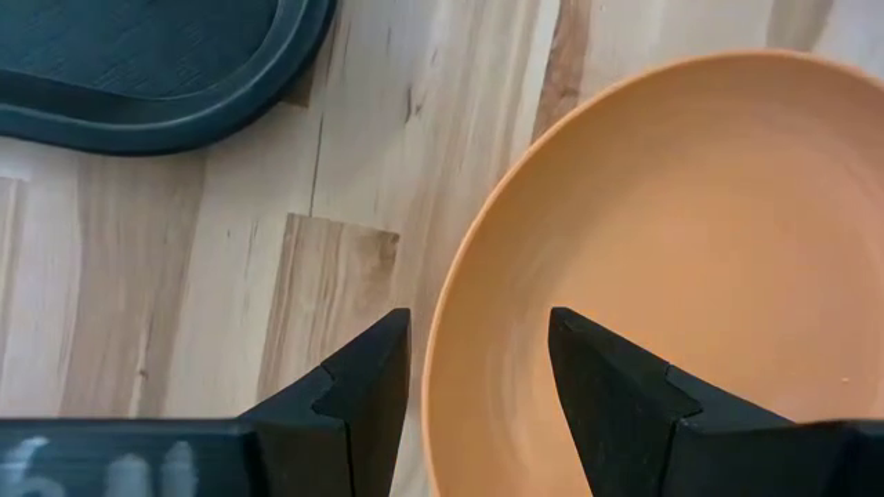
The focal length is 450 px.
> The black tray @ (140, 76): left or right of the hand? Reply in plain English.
Measured against the claw, the black tray @ (140, 76) lies left.
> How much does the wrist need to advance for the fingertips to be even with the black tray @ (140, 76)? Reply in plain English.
To be level with the black tray @ (140, 76), the gripper must still advance 0.07m.
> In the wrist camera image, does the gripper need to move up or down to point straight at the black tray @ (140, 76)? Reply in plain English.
In the camera picture, the jaws need to travel toward the black tray @ (140, 76) by going up.
